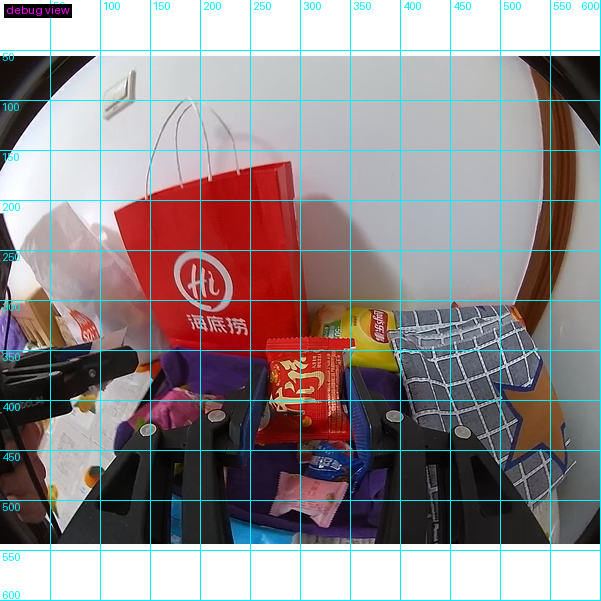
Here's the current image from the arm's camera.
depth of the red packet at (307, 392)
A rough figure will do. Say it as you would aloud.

ten centimetres

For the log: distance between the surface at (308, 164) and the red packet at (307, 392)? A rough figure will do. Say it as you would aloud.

thirty centimetres

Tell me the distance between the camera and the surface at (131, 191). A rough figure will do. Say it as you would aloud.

thirty-two centimetres

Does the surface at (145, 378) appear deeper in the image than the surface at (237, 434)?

yep

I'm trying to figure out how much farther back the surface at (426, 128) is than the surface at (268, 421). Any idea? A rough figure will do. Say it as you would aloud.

thirteen centimetres

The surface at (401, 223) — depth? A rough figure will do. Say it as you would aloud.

thirty-two centimetres

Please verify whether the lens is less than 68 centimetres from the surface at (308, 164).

yep

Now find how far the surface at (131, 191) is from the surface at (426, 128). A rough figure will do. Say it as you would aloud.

fifty centimetres

